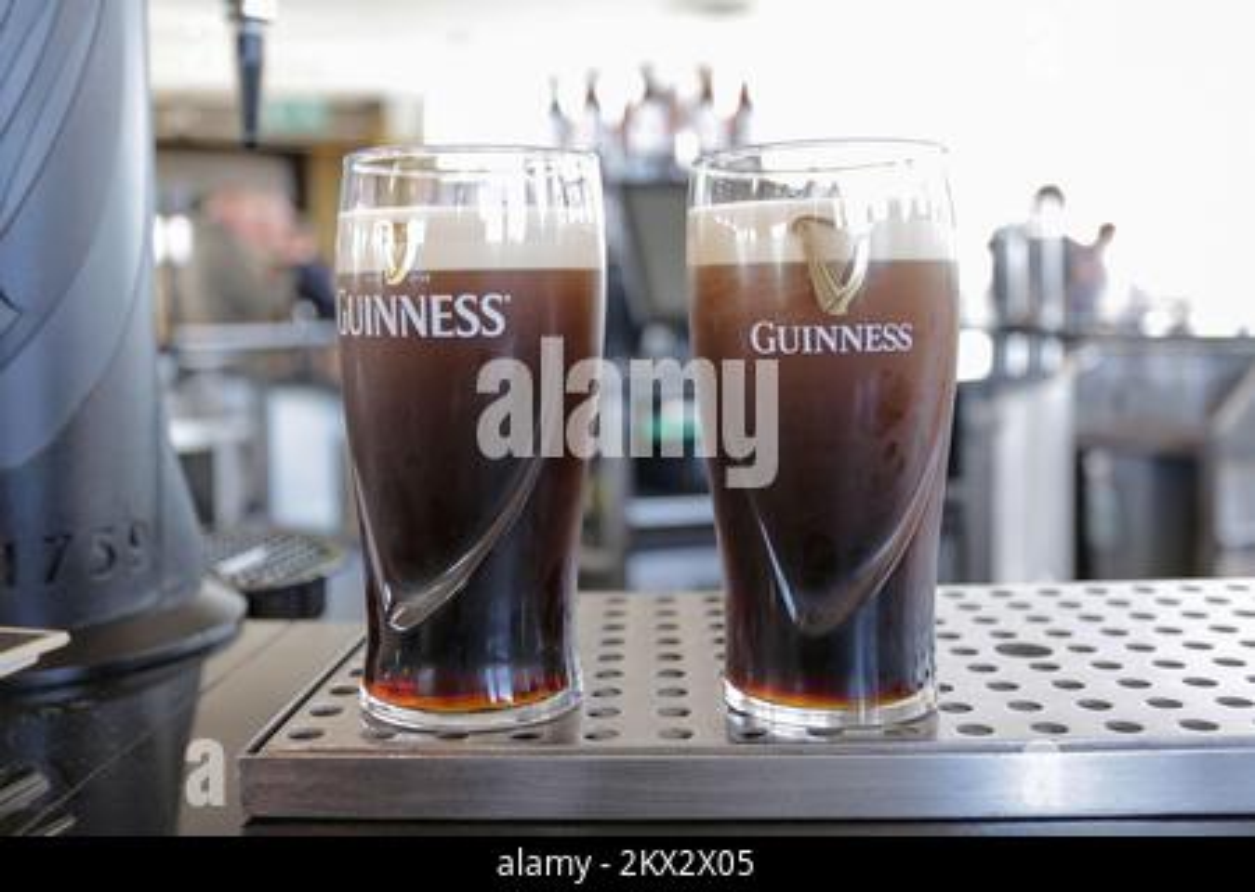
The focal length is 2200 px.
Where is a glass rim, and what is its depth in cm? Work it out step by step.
Pixel: (821, 157)
Endpoints: (693, 163), (946, 149)
Size in the image = √((946 − 693)² + (163 − 149)²) = 253 px
Physical size ≈ 7.5 cm
Distance = focal length × physical size ÷ size in the image = 2200 × 7.5 ÷ 253 = 65.2 cm
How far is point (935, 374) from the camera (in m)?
0.659
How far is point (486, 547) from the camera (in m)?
0.676
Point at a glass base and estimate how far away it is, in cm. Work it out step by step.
Pixel: (469, 717)
Endpoints: (366, 714), (578, 703)
Size in the image = √((578 − 366)² + (714 − 703)²) = 212 px
Physical size ≈ 6.6 cm
Distance = focal length × physical size ÷ size in the image = 2200 × 6.6 ÷ 212 = 68.5 cm
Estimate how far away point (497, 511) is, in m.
0.673
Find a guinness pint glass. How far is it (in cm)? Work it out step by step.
Pixel: (840, 419)
Endpoints: (824, 146), (835, 726)
Size in the image = √((835 − 824)² + (726 − 146)²) = 580 px
Physical size ≈ 17.3 cm
Distance = focal length × physical size ÷ size in the image = 2200 × 17.3 ÷ 580 = 65.6 cm
